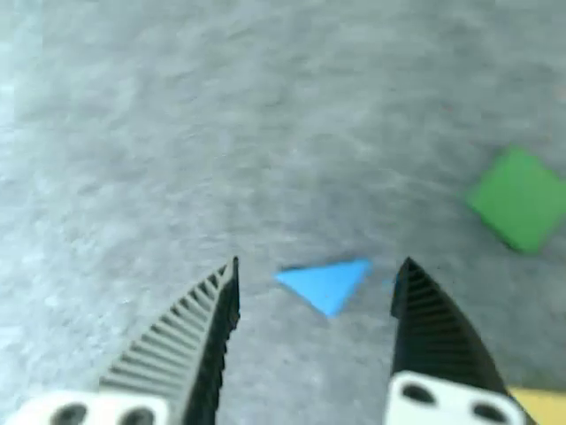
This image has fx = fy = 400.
> Along the viewing direction, how far away is the spot at pixel x=560, y=356 (m)? A rough figure will do.
0.18 meters
> Based on this photo, what's the distance between the spot at pixel x=484, y=230 and the spot at pixel x=494, y=34 (m)? A rough figure will do.
0.08 meters
> what is distance of the spot at pixel x=284, y=17 to the camera
Give it in m. A rough figure will do.
0.17 meters
> Quick sanity check: the spot at pixel x=360, y=232 more than 0.3 meters out from the camera? Write 1 for yes and 0 for no.
0
> How far into the scene is the spot at pixel x=295, y=398, counting from the camera (m)? A rough figure will do.
0.19 meters
